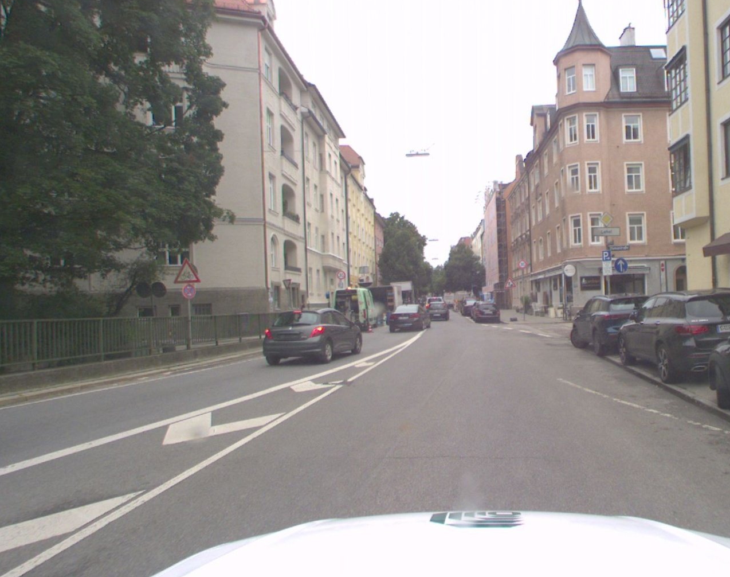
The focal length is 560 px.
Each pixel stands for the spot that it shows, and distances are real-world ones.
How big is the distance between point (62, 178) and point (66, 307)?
270 inches

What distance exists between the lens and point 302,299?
4319cm

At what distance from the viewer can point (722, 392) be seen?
664cm

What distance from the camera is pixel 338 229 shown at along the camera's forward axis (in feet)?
182

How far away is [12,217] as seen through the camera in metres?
17.8

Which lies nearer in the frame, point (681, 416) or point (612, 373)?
point (681, 416)

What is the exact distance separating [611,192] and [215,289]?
83.3 feet

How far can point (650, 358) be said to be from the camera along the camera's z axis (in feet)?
35.3

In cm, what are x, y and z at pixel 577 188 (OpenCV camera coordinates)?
(1578, -725, 3895)

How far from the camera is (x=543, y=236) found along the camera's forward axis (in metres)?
46.6

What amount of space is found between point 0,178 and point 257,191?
15.2 metres

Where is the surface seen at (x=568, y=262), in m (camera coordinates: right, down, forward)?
(13.86, -1.74, 35.73)

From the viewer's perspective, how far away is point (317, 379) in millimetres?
11872

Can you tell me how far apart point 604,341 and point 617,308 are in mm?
942

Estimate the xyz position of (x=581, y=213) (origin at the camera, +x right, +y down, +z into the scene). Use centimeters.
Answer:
(1445, -490, 3482)

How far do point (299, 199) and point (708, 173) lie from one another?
101ft

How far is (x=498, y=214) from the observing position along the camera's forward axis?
72228 mm

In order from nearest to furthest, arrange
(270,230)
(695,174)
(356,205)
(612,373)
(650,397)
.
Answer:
(650,397), (612,373), (695,174), (270,230), (356,205)

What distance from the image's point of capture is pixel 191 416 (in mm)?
8412

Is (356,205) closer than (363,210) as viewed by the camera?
Yes

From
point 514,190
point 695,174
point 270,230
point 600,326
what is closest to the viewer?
point 600,326

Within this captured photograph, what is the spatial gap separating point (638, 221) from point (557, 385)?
3034cm

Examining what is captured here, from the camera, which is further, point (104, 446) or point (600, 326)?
point (600, 326)
